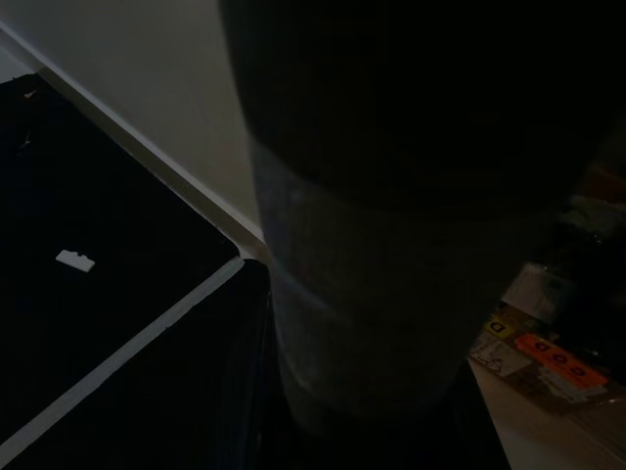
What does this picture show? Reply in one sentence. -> A large, dark, blurry cylindrical object fills the middle of a dim scene, with a black surface and a small white scrap to the left and a cluttered pile with an orange label to the right.
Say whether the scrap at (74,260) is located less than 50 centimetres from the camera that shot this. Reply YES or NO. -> NO
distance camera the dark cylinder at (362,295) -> From the viewpoint of this photo, the dark cylinder at (362,295) is 5.3 centimetres away.
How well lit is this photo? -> Very dim and underexposed
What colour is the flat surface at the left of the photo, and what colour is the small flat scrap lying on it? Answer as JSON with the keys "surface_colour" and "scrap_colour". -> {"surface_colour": "black", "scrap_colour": "white"}
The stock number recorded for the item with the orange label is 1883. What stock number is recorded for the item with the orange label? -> The recorded stock number is 1883.
